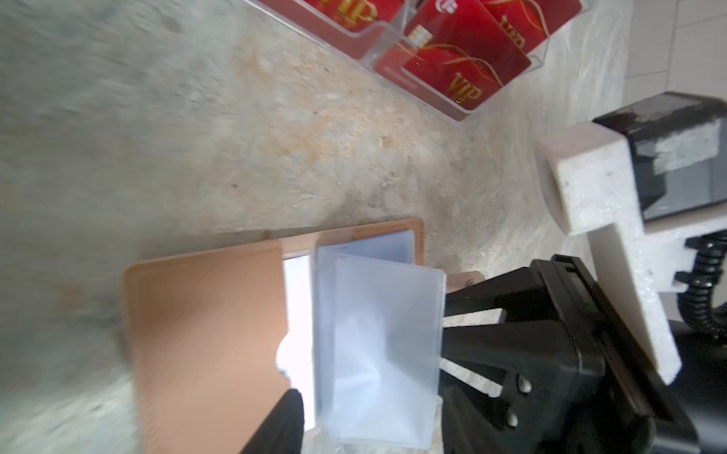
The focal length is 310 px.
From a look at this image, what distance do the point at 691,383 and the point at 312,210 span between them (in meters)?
0.17

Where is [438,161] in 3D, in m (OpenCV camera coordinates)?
(0.053, -0.043, 0.217)

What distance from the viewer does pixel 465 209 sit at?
0.25 meters

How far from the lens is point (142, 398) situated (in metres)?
0.12

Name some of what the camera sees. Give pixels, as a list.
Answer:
- clear acrylic tiered stand [377, 36]

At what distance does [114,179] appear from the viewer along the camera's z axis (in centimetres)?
10.8

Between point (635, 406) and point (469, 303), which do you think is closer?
point (635, 406)

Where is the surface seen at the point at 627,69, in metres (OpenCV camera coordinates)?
(0.468, -0.261, 0.532)

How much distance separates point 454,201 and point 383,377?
139 mm

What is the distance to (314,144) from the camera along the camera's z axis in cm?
15.5

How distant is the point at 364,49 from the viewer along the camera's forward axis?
0.512 feet

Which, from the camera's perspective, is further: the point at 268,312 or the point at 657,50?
the point at 657,50

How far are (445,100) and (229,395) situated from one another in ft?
0.64

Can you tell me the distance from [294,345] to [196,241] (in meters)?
0.07

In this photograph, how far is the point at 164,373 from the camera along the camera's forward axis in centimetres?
11.9

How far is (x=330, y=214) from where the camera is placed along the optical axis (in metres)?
0.17

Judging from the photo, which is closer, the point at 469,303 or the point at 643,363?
the point at 643,363

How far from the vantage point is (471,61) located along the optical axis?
0.577ft
